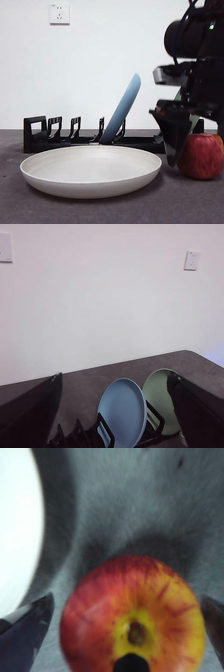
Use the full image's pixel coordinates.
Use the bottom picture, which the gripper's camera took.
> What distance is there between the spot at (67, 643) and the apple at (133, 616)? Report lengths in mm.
Approx. 31 mm
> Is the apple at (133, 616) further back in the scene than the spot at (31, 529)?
No
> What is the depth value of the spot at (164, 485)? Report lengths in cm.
Approx. 14.1 cm
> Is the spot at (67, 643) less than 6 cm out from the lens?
No
